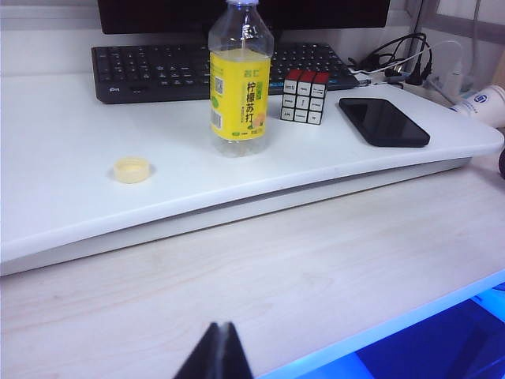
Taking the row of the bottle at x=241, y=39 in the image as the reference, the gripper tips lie below it.
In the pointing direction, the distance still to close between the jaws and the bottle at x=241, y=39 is 12.2 in.
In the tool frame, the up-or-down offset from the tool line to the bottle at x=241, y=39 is 1.5 in up.
